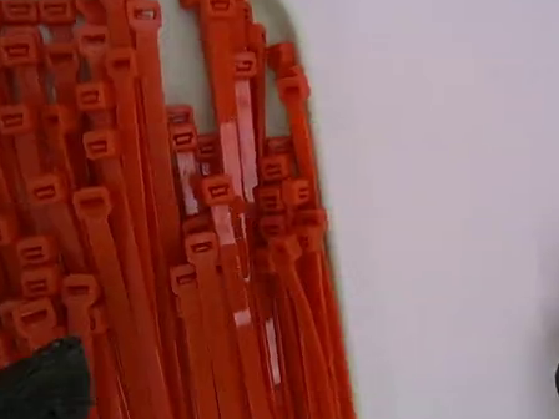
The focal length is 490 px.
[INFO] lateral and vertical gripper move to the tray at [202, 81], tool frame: Left: 4 cm, up: 3 cm.
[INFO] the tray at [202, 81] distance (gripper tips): 10 cm.
